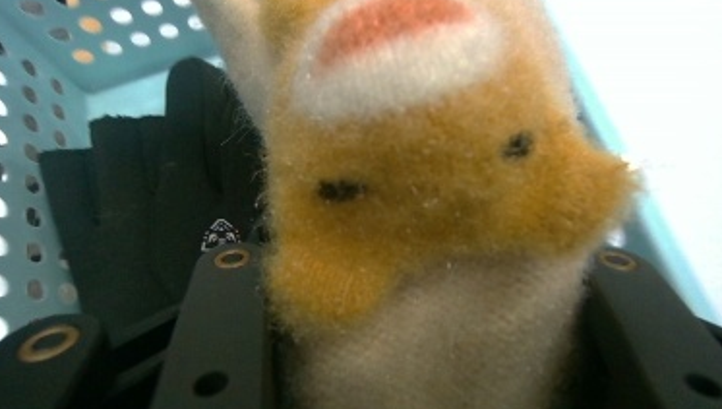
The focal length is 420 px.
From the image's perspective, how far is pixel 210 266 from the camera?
0.083 m

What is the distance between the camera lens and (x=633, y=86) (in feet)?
0.683

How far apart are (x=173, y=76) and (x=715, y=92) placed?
26.5cm

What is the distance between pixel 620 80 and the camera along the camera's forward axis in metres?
0.210

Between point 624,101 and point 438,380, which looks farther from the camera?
point 624,101

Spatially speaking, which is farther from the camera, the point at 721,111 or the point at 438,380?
the point at 721,111

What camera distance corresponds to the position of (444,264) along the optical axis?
0.198 ft

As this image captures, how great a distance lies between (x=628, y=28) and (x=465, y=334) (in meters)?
0.232

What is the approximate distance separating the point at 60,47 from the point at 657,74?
30.0 centimetres

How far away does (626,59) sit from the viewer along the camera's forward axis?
0.700 feet

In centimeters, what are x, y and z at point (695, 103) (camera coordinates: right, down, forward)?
(16.7, -5.0, 20.3)

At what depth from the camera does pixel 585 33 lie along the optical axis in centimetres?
21.9

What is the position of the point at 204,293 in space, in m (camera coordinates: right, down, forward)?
(-0.027, 0.016, 0.074)

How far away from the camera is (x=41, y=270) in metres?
0.169

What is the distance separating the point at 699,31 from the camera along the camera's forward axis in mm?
215

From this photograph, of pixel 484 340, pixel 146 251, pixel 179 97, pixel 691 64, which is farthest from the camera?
pixel 691 64

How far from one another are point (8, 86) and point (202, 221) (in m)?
0.110

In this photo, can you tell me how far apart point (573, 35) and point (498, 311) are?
0.695ft

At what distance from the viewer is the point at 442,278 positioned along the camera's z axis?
6.1 cm

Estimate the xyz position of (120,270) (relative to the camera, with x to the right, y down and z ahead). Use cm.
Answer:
(-9.1, 2.5, 16.1)

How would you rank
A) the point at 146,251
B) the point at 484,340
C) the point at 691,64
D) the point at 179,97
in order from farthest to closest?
the point at 691,64
the point at 179,97
the point at 146,251
the point at 484,340

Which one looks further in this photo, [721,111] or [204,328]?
[721,111]
